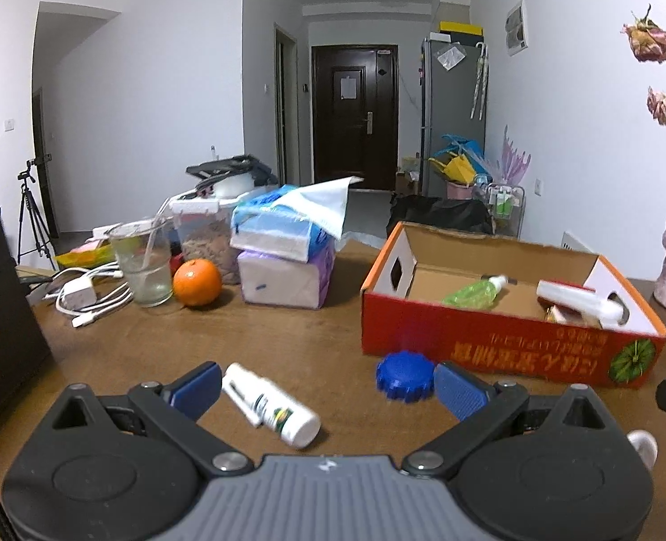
Out of the spot at (138, 210) and the spot at (107, 325), closest to the camera is the spot at (107, 325).
In this photo, of the spot at (97, 148) and the table seen at (286, 341), the one closer to the camera is the table seen at (286, 341).
The spot at (270, 111) lies at roughly 3.0 m from the camera.
The z-distance from the camera to the spot at (382, 201) is 4.0 m.
The distance of the table seen at (286, 341) from the spot at (138, 210) is about 3.2 m.
The segment joining the spot at (65, 372) and the spot at (107, 325) has a length of 0.1 m.
The spot at (65, 372) appears at a camera distance of 0.3 m.
